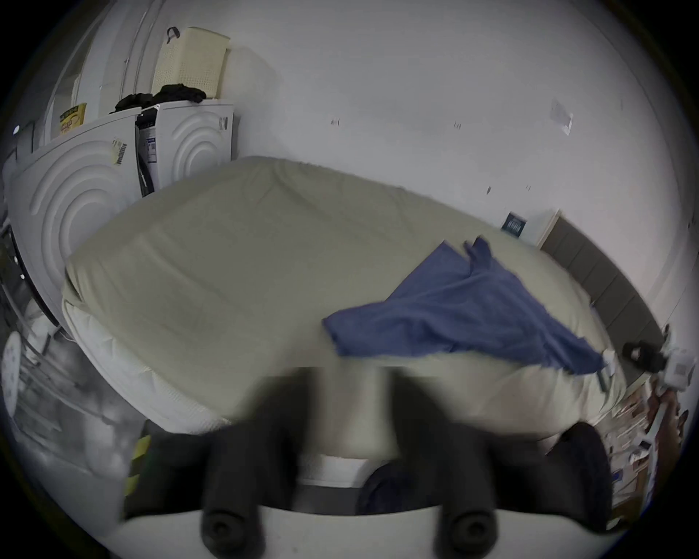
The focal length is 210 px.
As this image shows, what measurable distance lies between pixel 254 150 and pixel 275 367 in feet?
4.431

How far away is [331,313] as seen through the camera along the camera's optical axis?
0.983 ft

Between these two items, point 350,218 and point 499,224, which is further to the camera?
point 499,224

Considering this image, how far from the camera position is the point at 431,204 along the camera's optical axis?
918 mm

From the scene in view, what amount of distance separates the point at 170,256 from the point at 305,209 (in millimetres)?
351

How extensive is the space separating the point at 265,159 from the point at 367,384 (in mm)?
1121

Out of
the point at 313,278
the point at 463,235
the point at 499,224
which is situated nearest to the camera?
the point at 313,278

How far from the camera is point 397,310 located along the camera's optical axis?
30.6cm

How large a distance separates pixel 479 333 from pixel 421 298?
0.130 m

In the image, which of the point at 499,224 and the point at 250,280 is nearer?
the point at 250,280

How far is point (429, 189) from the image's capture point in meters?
1.083

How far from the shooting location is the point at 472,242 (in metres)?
0.655

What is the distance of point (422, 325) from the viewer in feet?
0.960

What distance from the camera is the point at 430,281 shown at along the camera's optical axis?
1.338 feet

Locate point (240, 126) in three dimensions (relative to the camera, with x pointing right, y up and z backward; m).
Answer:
(-0.691, 0.976, -0.952)

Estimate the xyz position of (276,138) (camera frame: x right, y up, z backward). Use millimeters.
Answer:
(-441, 855, -1003)

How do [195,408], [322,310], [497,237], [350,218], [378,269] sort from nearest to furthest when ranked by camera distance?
[195,408] < [322,310] < [378,269] < [350,218] < [497,237]

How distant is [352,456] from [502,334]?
1.151ft

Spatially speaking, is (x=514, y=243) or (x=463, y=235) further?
(x=514, y=243)

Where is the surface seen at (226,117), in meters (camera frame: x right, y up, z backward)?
(-0.673, 0.893, -0.764)

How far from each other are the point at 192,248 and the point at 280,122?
1.066 meters

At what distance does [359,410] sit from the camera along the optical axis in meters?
0.203

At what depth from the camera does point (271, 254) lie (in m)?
0.364
